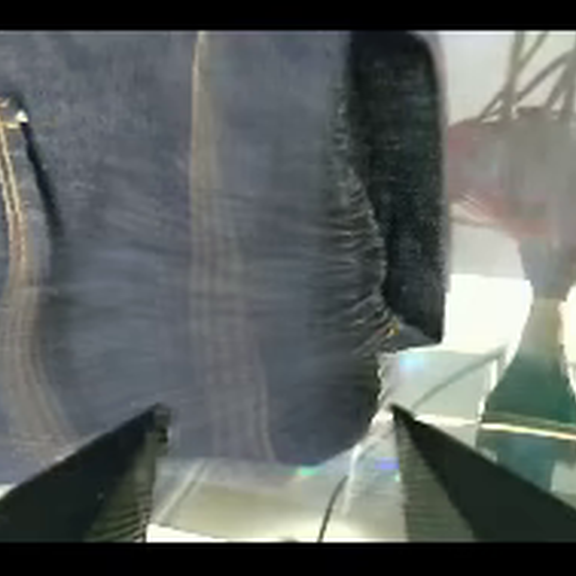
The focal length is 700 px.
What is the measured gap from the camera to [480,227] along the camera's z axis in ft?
0.88

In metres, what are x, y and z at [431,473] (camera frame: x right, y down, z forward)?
(0.028, 0.036, 0.135)

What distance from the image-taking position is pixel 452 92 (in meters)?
0.25

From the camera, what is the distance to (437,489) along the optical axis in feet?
0.43

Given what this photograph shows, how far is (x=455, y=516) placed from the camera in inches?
4.87

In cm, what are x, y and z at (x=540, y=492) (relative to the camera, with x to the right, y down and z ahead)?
(4.3, 3.5, 12.0)

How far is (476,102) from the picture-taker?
252 mm

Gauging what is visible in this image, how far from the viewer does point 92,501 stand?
4.50 inches

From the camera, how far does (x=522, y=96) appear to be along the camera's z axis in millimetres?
248

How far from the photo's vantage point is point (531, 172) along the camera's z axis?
25.6 centimetres

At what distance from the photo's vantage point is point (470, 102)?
253mm

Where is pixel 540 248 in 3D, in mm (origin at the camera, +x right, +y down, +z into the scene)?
(94, -15, 267)

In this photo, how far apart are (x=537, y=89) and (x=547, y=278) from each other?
0.229 ft
